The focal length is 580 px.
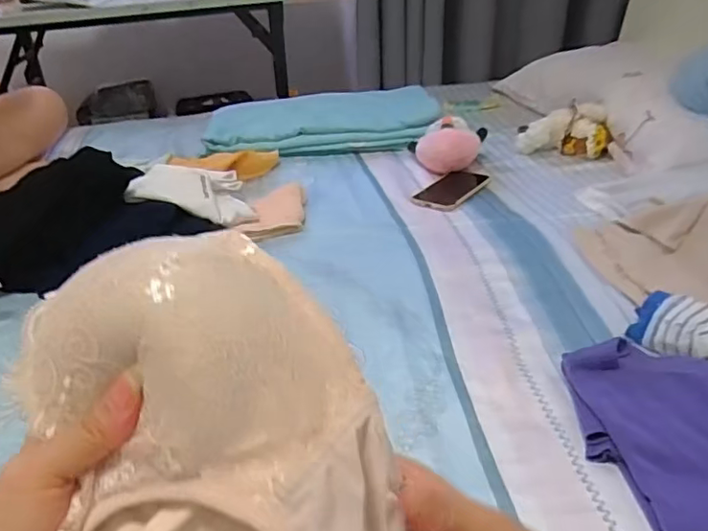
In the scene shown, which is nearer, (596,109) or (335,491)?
(335,491)

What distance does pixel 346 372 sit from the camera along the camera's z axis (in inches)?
10.51

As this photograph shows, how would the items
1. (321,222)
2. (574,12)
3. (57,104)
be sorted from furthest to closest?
(574,12) → (57,104) → (321,222)

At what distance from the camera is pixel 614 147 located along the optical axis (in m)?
1.075

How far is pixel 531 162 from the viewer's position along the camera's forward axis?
1.080 metres

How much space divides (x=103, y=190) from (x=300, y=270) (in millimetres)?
346

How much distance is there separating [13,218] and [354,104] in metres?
0.693

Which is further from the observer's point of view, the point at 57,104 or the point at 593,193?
the point at 57,104

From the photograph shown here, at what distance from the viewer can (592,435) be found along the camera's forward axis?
53.5 cm

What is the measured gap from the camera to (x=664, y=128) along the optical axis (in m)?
0.961

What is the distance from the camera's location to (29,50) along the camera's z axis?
1893 mm

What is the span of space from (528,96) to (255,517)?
1262 mm

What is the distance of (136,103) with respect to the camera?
2218mm

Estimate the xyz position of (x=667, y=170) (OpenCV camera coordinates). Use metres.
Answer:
(0.475, -0.145, 0.924)

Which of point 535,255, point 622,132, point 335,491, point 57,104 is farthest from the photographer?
point 57,104

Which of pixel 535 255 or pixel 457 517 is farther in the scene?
pixel 535 255

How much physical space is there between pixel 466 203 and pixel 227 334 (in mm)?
779

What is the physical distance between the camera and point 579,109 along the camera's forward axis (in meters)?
1.082

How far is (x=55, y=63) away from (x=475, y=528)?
2.418 metres

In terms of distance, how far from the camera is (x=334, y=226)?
0.906 m

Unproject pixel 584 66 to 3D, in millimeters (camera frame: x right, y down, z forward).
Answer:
(484, -419, 1265)

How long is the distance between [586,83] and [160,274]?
1.172 metres

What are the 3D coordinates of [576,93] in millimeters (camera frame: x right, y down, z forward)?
(446, -347, 1210)
